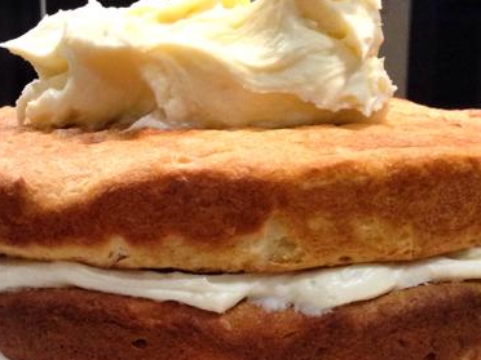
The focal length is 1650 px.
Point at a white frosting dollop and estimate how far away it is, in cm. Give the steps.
Position in the image: (216, 49)
Edges: (26, 88), (379, 26)
Apparent size = sqrt((379 - 26)^2 + (88 - 26)^2) = 358 px
Physical size: about 11.8 cm
Distance from the camera = focal length * physical size / apparent size = 1650 * 11.8 / 358 = 54.4 cm
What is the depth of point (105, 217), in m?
0.503
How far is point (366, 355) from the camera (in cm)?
51.1
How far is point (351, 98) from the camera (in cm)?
54.3
